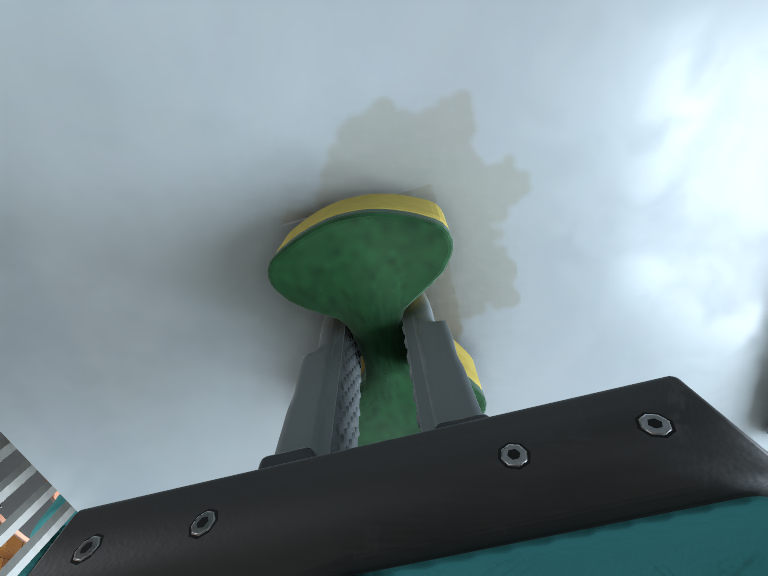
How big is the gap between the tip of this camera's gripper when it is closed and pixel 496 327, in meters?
0.056

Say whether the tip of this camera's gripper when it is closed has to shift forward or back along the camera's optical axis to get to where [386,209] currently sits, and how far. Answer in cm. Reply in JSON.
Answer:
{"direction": "back", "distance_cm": 3.8}

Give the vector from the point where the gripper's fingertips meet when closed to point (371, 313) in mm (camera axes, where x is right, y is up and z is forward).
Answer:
(-2, 5, -29)

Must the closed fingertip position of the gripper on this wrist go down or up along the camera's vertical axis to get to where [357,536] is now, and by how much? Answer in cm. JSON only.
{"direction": "down", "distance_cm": 2.1}

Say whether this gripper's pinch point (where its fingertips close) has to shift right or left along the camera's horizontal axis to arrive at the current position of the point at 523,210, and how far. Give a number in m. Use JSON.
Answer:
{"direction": "right", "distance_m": 0.058}

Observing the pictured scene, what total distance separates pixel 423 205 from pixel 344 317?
0.048m

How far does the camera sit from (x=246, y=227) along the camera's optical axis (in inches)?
5.63

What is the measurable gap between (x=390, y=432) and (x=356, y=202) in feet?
0.299

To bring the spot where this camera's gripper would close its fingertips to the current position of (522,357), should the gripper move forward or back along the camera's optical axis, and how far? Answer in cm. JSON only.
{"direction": "forward", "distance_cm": 2.2}

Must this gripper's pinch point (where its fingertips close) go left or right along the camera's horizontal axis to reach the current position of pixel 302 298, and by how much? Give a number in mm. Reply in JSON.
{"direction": "left", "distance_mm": 25}

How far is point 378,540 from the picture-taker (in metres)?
0.049

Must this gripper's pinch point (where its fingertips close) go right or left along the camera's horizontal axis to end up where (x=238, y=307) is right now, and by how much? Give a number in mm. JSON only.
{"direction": "left", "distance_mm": 61}

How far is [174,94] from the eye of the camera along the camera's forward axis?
0.123m

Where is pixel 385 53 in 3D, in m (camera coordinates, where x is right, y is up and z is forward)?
(0.001, 0.078, 0.121)

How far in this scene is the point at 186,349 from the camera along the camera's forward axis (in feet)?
0.538

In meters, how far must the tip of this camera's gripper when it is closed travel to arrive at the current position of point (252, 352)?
0.062

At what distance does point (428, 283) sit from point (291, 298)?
0.046 metres

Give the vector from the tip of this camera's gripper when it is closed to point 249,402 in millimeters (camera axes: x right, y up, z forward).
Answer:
(-64, -43, 26)

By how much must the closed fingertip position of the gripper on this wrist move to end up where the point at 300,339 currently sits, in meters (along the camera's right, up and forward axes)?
(-0.036, -0.010, 0.013)

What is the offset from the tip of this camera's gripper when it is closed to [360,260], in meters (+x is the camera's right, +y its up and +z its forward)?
(-0.006, 0.022, -0.037)
